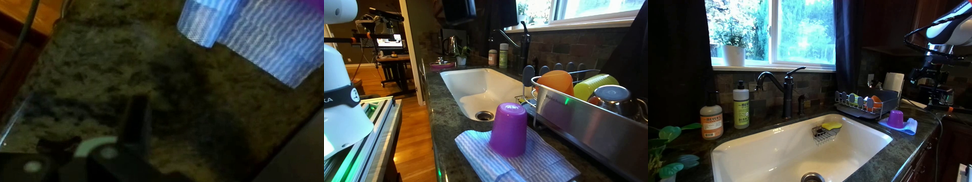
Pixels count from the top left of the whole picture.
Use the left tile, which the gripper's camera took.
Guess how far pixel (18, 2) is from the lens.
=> Looks like 137.1 cm.
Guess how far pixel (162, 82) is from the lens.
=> Looks like 41.3 cm.
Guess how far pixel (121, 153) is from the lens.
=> Looks like 11.7 cm.
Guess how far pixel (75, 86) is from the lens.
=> Looks like 41.5 cm.
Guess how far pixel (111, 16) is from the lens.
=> Looks like 37.6 cm.
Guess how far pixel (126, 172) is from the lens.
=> Looks like 10.8 cm.
